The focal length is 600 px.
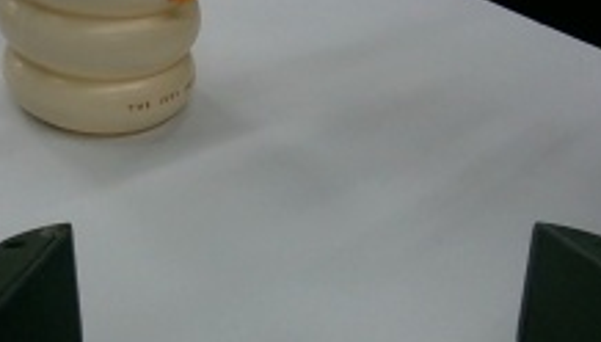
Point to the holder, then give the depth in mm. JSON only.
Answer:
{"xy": [97, 4], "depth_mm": 262}

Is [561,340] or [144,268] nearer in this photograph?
[561,340]

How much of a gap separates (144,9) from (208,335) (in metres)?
0.149

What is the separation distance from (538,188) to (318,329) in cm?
18.1

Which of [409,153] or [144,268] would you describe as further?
[409,153]

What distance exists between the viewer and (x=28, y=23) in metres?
0.272

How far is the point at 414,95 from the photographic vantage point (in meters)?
0.415

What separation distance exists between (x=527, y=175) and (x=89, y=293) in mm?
258

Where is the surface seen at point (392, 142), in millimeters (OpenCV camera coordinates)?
(54, -17, 363)

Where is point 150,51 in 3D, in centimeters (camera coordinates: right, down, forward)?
(-7.3, -5.7, 28.8)

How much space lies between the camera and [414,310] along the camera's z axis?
256 mm

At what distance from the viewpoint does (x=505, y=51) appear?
0.508 metres

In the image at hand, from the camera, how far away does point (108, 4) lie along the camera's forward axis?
10.36 inches

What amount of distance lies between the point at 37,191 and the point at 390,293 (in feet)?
0.543

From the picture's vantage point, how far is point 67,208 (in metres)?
0.261

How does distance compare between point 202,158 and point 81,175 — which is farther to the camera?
point 202,158

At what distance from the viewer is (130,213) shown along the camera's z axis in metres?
0.268

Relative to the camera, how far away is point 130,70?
28.8 cm
